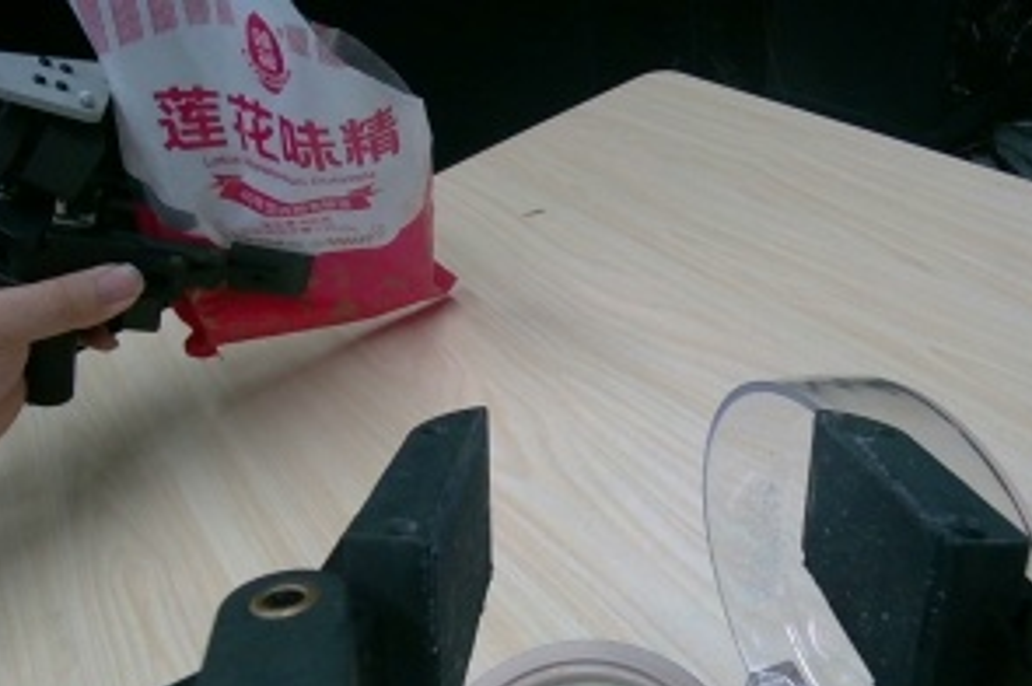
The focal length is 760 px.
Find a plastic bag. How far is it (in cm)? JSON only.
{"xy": [274, 145], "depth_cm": 33.4}
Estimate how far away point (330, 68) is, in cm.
32.8
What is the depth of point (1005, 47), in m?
1.64
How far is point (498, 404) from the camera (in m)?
0.39
